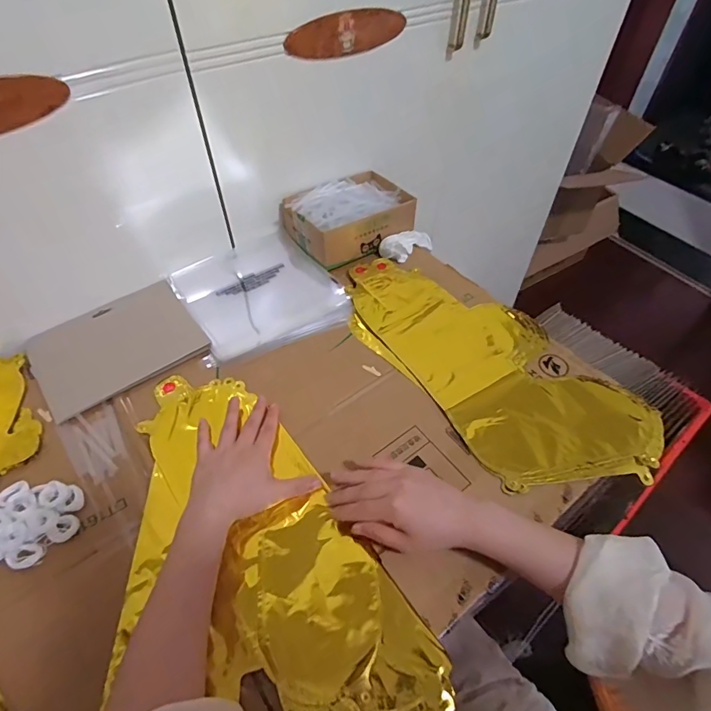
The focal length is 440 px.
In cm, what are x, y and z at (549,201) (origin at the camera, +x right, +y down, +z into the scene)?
(58.0, -46.0, 130.4)

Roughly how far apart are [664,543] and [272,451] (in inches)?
53.45

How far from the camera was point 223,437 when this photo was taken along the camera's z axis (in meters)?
0.492

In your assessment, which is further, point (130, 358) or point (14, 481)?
point (130, 358)

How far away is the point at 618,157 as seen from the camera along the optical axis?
149.8cm

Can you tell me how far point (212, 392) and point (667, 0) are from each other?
2412mm

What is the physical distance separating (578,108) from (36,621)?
1.396 metres

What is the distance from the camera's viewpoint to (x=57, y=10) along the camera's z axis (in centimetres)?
57.3

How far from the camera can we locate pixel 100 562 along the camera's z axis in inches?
16.39

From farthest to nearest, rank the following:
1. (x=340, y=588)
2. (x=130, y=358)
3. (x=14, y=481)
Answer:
(x=130, y=358), (x=14, y=481), (x=340, y=588)

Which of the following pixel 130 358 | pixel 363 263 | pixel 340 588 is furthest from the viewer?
pixel 363 263

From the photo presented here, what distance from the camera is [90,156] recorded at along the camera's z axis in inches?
23.00

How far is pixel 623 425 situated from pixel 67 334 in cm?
73.1

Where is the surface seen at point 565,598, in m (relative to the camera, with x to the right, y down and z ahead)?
(0.177, 0.204, 0.366)

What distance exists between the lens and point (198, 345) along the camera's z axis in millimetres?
592

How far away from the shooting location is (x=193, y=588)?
1.154ft

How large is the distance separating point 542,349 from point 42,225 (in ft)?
2.293

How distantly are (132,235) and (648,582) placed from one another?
761 mm

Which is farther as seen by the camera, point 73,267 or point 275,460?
point 73,267

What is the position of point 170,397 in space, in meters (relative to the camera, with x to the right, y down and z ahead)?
(-0.227, 0.052, 0.536)

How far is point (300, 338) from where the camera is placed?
60.2 centimetres

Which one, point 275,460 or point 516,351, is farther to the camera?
point 516,351

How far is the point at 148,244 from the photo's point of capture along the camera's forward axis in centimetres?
69.6
